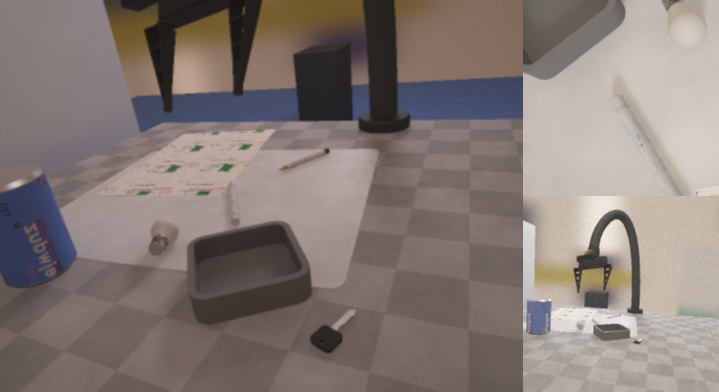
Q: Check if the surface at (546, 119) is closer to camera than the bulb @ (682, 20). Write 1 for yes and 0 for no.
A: 0
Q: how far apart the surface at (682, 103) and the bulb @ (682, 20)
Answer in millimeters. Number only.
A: 65
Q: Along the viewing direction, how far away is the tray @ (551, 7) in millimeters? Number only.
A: 294
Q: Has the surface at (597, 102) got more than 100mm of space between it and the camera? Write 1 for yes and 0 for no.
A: 1
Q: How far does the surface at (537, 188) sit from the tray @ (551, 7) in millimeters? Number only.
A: 159
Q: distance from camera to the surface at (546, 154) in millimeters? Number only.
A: 273
